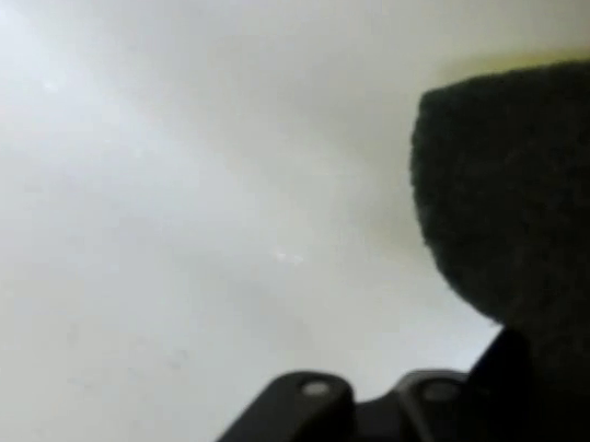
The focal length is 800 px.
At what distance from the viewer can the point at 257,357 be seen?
23.6 centimetres

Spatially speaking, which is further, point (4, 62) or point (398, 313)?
point (398, 313)

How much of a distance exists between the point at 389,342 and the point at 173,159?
0.08 meters

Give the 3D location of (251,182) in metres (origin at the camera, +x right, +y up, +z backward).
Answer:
(-0.012, 0.011, -0.237)

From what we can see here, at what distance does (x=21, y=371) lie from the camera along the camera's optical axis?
21.6 centimetres

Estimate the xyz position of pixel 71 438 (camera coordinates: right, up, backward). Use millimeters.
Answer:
(-58, -58, -218)

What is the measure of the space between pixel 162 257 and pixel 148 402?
0.131ft

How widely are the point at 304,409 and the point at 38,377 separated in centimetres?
12.0

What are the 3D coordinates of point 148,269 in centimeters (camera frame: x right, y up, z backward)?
(-4.0, -1.4, -22.8)

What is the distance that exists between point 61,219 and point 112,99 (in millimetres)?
35

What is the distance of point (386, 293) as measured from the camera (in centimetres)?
24.3

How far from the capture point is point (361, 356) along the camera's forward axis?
24.5cm

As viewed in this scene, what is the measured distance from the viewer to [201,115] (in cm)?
23.6

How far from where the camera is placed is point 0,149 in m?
0.22

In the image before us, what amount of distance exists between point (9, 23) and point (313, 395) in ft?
0.48

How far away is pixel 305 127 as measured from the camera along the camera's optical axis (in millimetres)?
232

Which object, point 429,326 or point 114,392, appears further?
point 429,326

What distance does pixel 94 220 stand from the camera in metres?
0.23

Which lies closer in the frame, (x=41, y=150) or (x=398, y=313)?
(x=41, y=150)

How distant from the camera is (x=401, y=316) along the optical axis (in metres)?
0.24

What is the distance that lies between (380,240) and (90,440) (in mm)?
97
